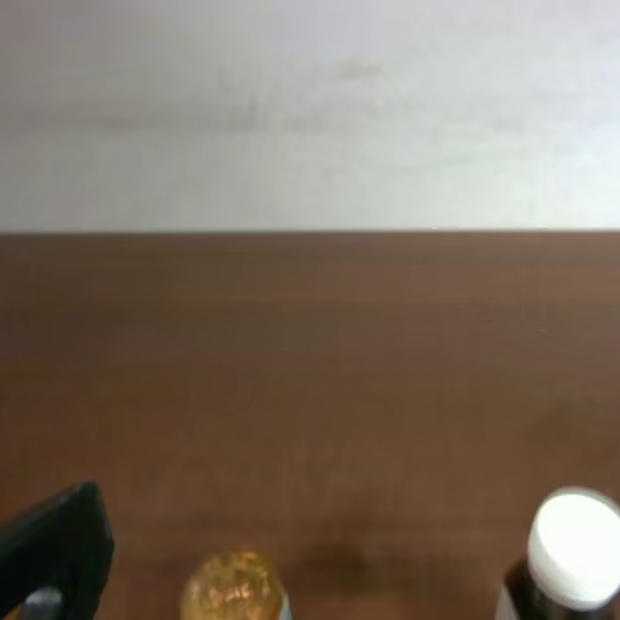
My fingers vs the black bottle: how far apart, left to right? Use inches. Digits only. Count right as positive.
+2.2
